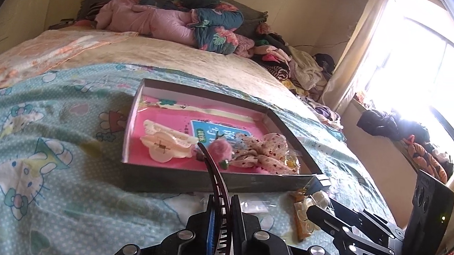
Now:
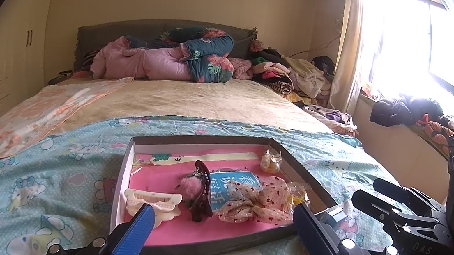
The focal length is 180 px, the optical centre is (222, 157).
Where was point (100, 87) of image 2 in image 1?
[104, 37]
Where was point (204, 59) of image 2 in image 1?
[212, 28]
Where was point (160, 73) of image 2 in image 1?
[166, 33]
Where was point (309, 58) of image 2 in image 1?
[312, 53]
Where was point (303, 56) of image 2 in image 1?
[307, 49]
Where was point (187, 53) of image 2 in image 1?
[196, 19]
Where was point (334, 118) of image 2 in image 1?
[322, 113]
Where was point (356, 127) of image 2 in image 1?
[341, 127]
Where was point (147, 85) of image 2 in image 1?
[152, 41]
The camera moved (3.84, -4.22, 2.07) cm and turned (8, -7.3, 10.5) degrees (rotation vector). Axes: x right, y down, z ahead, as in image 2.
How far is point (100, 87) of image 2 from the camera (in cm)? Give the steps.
In image 1: (104, 37)
Lens distortion: too large to triangulate
Depth ≈ 80.7 cm
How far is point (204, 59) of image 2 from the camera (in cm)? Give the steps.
In image 1: (212, 28)
Lens distortion: too large to triangulate
Depth ≈ 112.2 cm
